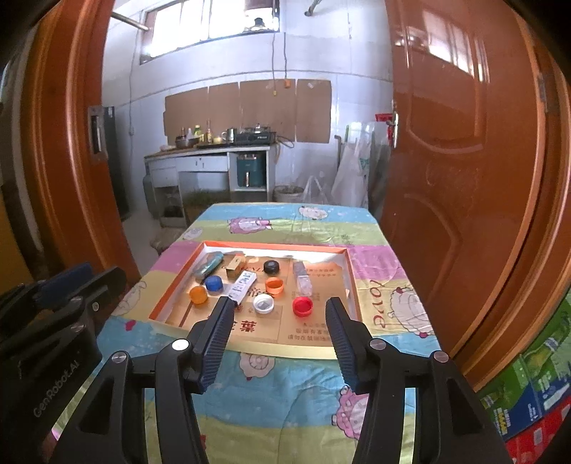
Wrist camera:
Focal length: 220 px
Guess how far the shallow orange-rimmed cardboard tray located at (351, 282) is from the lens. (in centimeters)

It's about 35.2 centimeters away.

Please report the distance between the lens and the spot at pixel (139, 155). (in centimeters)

The spot at pixel (139, 155) sits about 216.7 centimeters away.

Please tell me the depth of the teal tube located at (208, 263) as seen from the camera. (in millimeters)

The camera is 412 millimeters from the teal tube located at (208, 263).

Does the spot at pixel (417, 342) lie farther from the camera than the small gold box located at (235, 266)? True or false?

False

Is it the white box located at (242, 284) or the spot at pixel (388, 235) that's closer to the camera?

That's the white box located at (242, 284).

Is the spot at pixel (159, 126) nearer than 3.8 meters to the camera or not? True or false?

True

